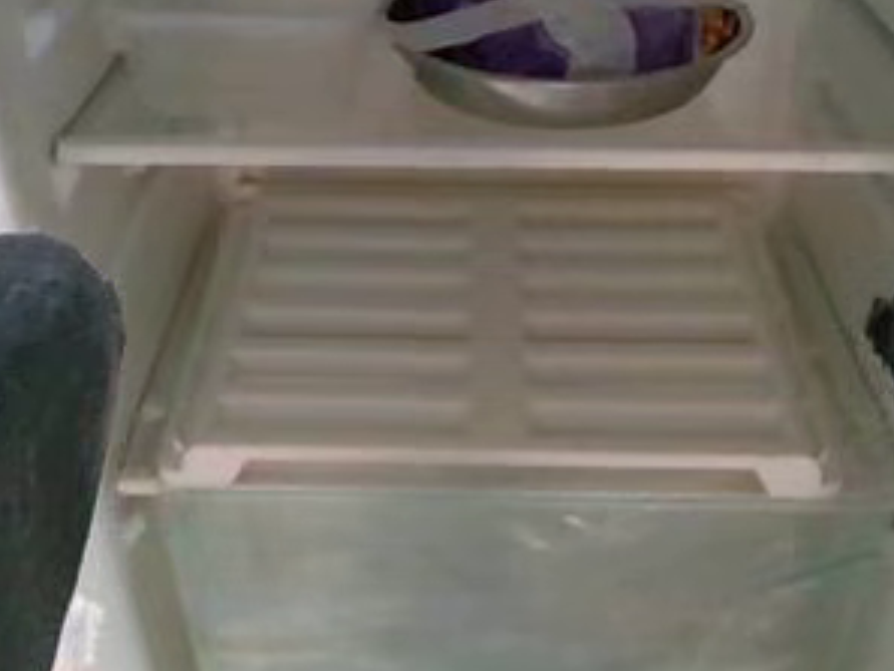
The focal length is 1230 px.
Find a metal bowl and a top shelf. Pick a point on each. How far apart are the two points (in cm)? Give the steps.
Metal bowl: pixel (567, 31), depth ~ 51.2 cm
Top shelf: pixel (269, 118), depth ~ 51.2 cm
Offset in the image plane ~ 13.0 cm
Depth offset = 51.2 - 51.2 = 0.0 cm
Distance = sqrt(offset in the image plane**2 + depth offset**2) = sqrt(13.0**2 + 0.0**2) = 13.0 cm
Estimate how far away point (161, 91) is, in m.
0.51
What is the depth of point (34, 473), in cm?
8.3
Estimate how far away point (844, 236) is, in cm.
65.0
